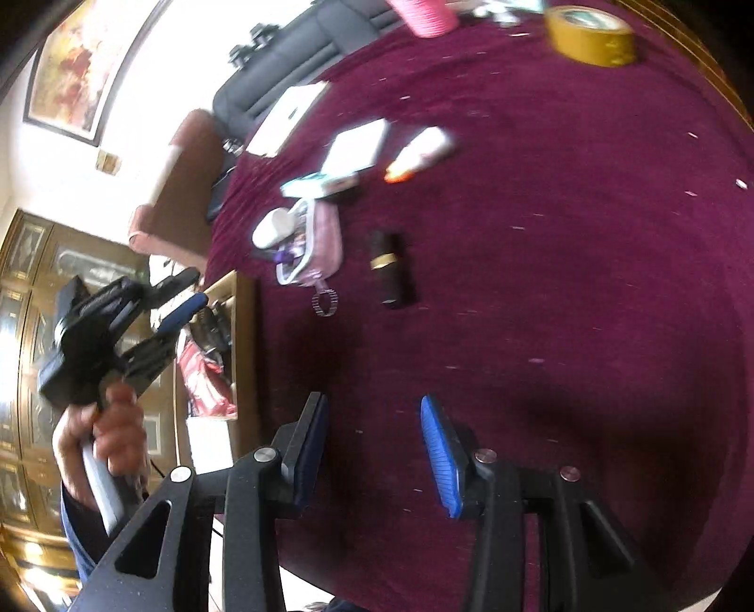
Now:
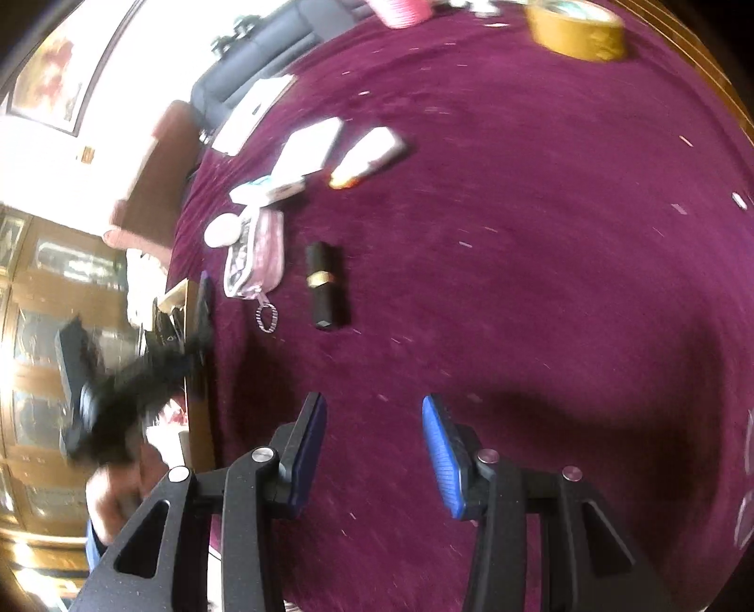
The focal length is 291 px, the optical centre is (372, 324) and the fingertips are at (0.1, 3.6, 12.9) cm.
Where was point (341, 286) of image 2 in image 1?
[406, 269]
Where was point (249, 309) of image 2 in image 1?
[305, 295]
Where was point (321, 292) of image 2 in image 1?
[390, 272]
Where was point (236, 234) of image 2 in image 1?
[290, 225]
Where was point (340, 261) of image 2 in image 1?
[403, 246]
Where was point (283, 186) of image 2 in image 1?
[339, 179]
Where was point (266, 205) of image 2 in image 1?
[321, 197]
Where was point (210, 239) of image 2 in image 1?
[259, 232]
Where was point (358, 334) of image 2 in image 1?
[426, 309]
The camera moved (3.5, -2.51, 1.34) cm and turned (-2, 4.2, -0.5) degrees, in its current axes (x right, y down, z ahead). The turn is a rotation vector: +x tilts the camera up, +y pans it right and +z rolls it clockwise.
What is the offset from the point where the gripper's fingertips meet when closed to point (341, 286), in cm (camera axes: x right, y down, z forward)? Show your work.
Match in image 1: (406, 269)
Lens distortion: small
Without the rotation = (406, 269) rotated by (2, -4.2, 0.5) degrees = (385, 259)
Parallax in x = 385 − 341 = 44 px
Pixels from centre = 385 − 372 = 13 px
Depth = (focal length × move right − pixels from centre × move ahead) / parallax = (291 × 3.5 − 13 × 1.34) / 44 = (1018.5 − 17.42) / 44 = 1001.08 / 44 = 22.8 cm
Right of the camera = (x − centre x) × depth / focal length = (341 − 372) × 22.8 / 291 = -2.4 cm
Down from the camera = (y − centre y) × depth / focal length = (286 − 324) × 22.8 / 291 = -3.0 cm
From the fingertips = (right, down, depth) − fingertips = (-2.4, -3.0, 22.8) − (0.1, 3.6, 12.9) = (-2.5, -6.6, 9.9) cm
Would closing now pinch that exact spot? no
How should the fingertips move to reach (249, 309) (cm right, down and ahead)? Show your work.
Match in image 1: (305, 295)
Lens distortion: too large to triangulate
Depth ≈ 29.8 cm
Right of the camera ≈ -13.5 cm
Down from the camera ≈ -1.7 cm
From the fingertips = (right, down, depth) − fingertips = (-13.5, -1.7, 29.8) − (0.1, 3.6, 12.9) = (-13.6, -5.3, 16.9) cm
Would closing now pinch that exact spot? no
